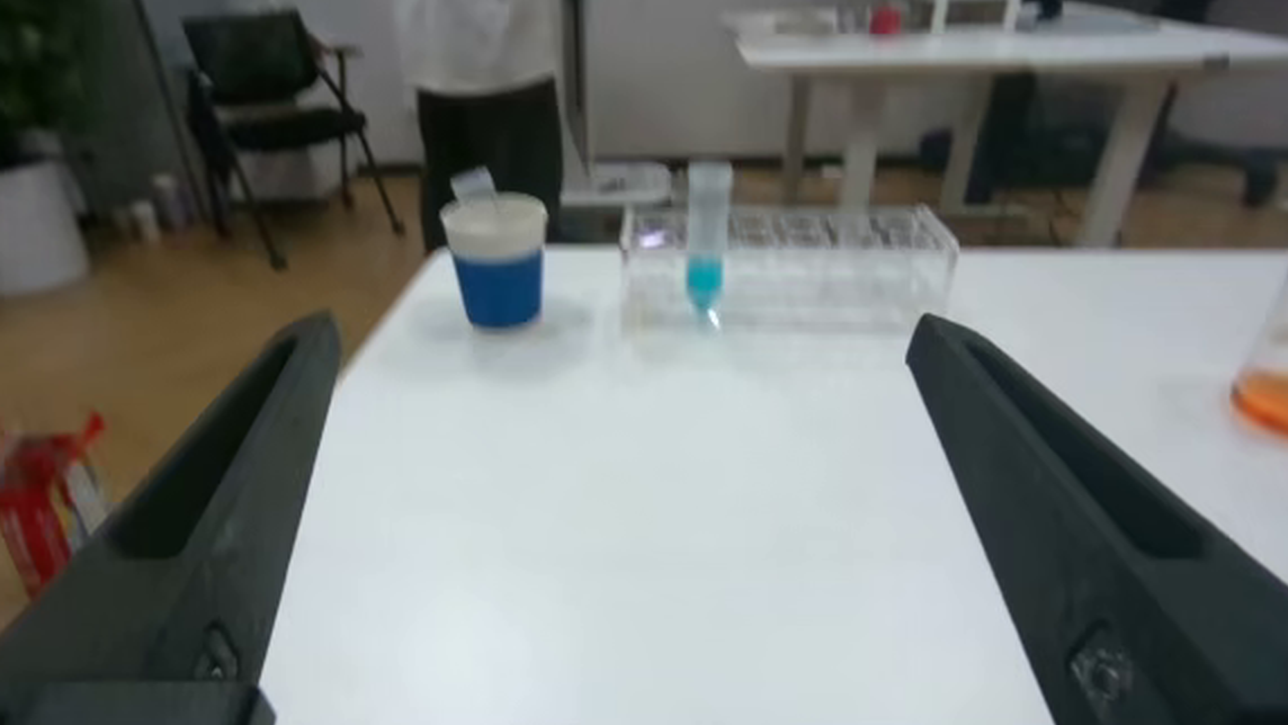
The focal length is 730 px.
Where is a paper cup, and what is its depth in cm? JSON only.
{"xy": [494, 228], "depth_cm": 56.5}
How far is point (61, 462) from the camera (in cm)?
115.3
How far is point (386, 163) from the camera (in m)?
3.56
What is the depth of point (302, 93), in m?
2.88
